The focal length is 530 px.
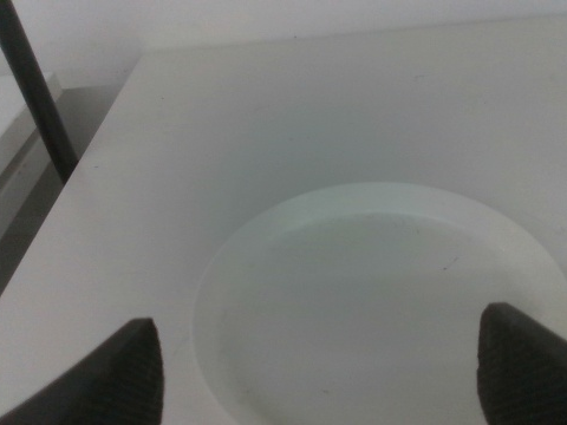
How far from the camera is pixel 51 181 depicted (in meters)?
0.488

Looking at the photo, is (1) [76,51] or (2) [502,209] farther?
(1) [76,51]

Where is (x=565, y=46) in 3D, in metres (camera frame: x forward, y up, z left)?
(0.512, 0.162, -0.274)

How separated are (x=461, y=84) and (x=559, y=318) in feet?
0.929

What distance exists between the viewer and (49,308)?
31.6cm

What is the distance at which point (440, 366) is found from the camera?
246mm

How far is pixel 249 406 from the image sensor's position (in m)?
0.238

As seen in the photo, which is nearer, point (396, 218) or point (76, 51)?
point (396, 218)

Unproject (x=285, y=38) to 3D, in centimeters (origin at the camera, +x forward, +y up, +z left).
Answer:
(61.9, 20.1, -0.2)

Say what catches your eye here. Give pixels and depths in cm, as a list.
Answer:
- white bowl (388, 294): 28.5 cm
- dark rod (30, 82): 39.5 cm

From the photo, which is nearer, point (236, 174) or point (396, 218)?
point (396, 218)

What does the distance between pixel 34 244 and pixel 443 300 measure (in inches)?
10.51

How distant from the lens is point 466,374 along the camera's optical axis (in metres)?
0.240

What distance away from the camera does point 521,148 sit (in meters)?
0.384

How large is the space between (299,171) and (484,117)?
159mm

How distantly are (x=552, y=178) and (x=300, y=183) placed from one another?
170 mm

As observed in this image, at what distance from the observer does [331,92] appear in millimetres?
496

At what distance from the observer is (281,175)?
1.299 feet
